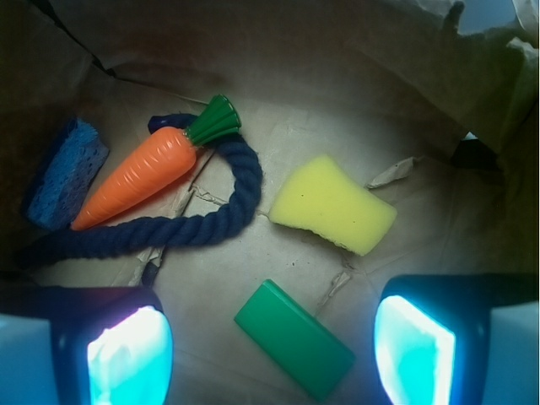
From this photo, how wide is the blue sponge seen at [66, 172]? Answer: roughly 3.0 centimetres
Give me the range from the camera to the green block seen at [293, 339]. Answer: roughly 14.4 centimetres
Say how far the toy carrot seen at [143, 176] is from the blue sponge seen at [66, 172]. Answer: roughly 5.0 centimetres
